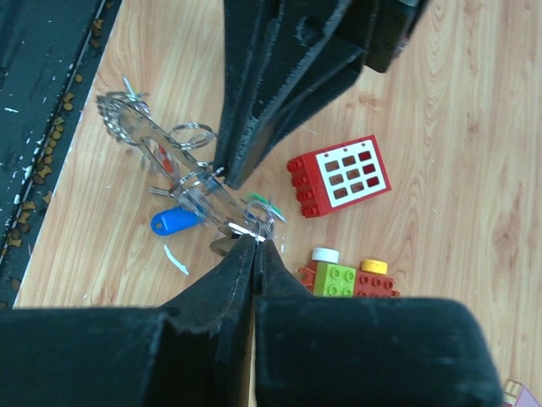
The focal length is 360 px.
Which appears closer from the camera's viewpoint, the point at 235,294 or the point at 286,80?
the point at 235,294

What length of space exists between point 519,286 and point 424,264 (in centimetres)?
18.4

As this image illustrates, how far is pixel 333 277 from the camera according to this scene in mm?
336

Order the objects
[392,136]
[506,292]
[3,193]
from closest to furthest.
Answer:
1. [3,193]
2. [392,136]
3. [506,292]

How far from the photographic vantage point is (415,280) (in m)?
0.439

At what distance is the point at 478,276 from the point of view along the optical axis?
1.584 feet

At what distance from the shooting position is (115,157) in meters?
0.316

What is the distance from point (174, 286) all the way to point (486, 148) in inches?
18.30

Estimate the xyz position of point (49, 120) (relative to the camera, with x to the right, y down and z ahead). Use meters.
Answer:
(-0.184, -0.069, 0.299)

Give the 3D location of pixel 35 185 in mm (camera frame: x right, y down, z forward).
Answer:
(-193, -15, 294)

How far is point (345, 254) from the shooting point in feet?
1.316

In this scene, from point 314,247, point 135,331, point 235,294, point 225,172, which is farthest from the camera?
point 314,247

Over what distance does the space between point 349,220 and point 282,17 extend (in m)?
0.321

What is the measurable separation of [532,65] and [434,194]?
1.063 ft

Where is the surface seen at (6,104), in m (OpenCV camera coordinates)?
(-0.211, -0.079, 0.287)

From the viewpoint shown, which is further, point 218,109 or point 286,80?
point 218,109

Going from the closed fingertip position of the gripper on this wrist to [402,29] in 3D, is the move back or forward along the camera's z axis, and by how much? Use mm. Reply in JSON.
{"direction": "back", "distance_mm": 22}

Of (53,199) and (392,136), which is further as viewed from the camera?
(392,136)

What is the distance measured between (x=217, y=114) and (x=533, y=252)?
1.647 feet

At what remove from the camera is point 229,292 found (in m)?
0.090

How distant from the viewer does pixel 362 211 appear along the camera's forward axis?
1.369 ft

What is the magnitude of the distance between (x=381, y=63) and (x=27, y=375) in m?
0.159

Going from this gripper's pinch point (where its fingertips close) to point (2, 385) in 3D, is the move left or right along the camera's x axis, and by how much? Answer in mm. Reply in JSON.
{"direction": "left", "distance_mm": 16}

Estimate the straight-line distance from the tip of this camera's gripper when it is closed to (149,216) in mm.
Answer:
201

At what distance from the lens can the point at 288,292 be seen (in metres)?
0.089

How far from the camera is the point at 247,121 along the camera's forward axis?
0.137 meters

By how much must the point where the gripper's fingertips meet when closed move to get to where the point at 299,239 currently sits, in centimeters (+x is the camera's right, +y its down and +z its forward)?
(3.6, 2.0, 23.1)
